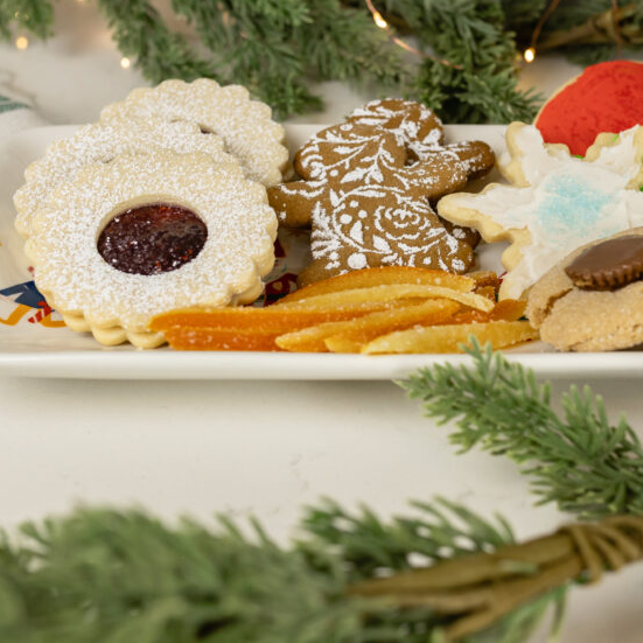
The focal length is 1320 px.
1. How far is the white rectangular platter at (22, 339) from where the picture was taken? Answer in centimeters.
47.6
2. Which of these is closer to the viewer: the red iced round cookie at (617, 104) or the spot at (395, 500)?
spot at (395, 500)
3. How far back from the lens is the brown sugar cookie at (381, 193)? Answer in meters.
0.525
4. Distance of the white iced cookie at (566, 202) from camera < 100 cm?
Yes
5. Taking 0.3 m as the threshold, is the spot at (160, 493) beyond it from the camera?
Yes
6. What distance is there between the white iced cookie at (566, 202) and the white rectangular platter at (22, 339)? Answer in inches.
8.2
